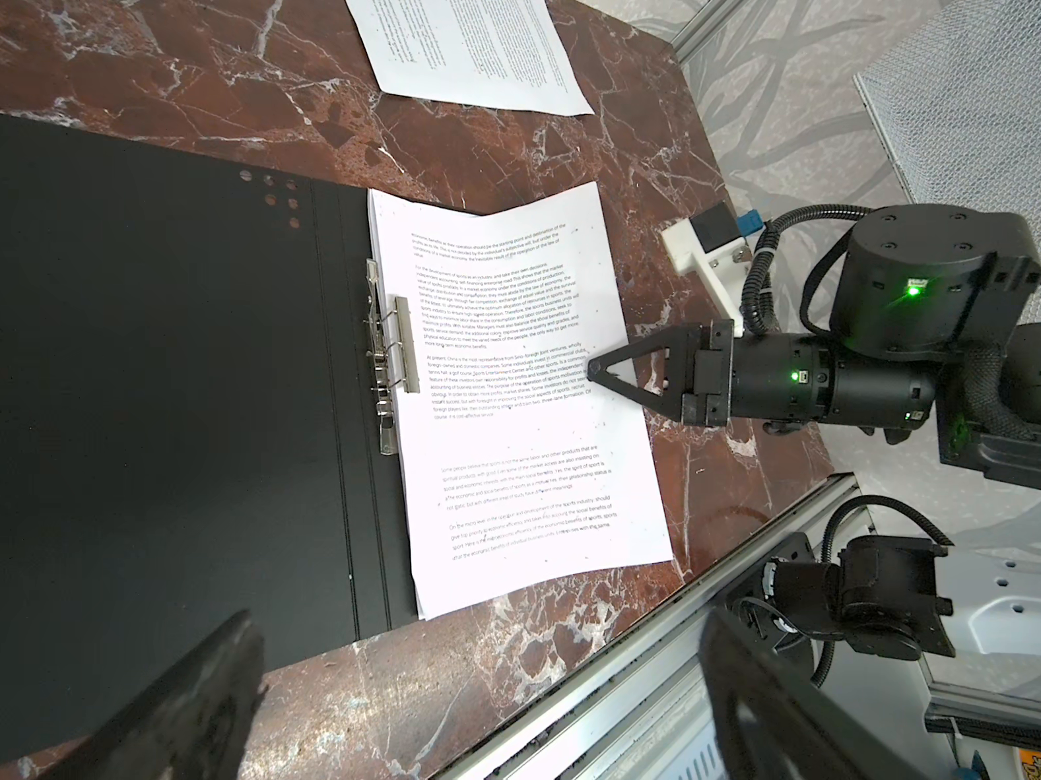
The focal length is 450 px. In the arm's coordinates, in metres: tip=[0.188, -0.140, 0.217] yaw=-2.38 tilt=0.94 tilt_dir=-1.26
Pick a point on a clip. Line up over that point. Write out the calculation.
Clip: pixel (406, 345)
Going straight down, the gripper lands at: (295, 588)
Offset right in the image ≈ 0.052 m
Offset up in the image ≈ 0.148 m
Image right, in the arm's axes = (cos(yaw), sin(yaw)) = (cos(-2.38), sin(-2.38)) = (-0.724, -0.690)
Image up, in the arm's axes = (-sin(yaw), cos(yaw)) = (0.690, -0.724)
Move = offset right * image right + offset up * image up = 0.052 * (-0.724, -0.690) + 0.148 * (0.690, -0.724) = (0.064, -0.143) m
Goal = tip + move = (0.188, -0.140) + (0.064, -0.143) = (0.252, -0.283) m
Distance to move = sqrt(0.064^2 + (-0.143)^2) = 0.157 m
Already lined up (within 0.02 m)? 0.157 >= 0.02, so no
